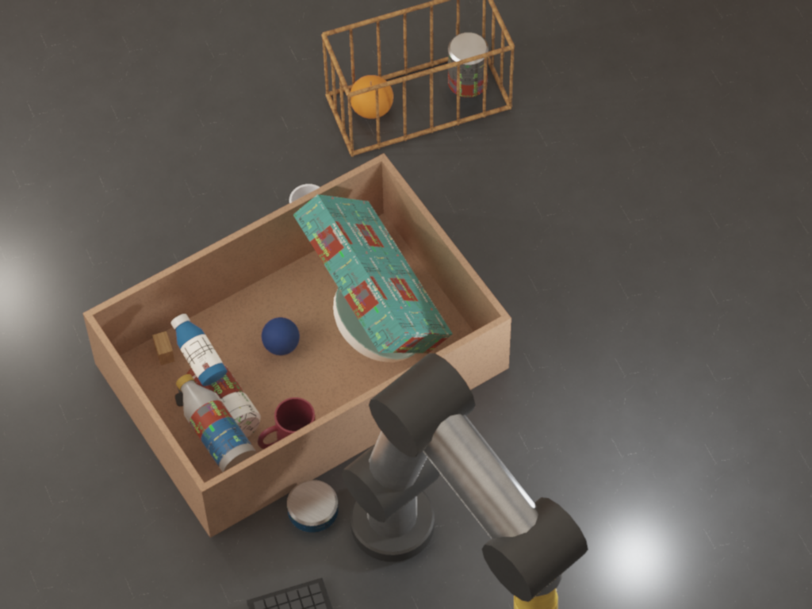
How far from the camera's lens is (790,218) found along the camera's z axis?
4369 mm

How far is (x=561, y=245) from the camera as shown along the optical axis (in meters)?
4.345

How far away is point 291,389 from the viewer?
4.196 meters

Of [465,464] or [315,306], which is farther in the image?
[315,306]

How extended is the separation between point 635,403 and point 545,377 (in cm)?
16.2

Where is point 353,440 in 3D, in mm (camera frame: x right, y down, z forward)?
(-89, 229, 4084)

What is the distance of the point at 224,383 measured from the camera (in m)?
4.114

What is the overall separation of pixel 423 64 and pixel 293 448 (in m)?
0.916

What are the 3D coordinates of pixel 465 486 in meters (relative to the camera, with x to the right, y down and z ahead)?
(0.088, 0.267, 3.561)

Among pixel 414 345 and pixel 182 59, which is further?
pixel 182 59

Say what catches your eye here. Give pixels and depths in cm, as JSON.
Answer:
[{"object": "ball", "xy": [280, 336], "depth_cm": 418.0}, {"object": "block", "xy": [163, 348], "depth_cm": 419.8}]

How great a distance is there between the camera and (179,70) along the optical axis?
4.556 m

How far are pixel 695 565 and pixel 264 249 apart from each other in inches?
36.50

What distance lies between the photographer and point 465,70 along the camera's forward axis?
4441 mm

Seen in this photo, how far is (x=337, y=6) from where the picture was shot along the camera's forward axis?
4630 millimetres

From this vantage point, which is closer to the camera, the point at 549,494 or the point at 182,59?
the point at 549,494

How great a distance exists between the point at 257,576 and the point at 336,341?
1.524 ft

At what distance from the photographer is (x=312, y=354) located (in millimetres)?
4232
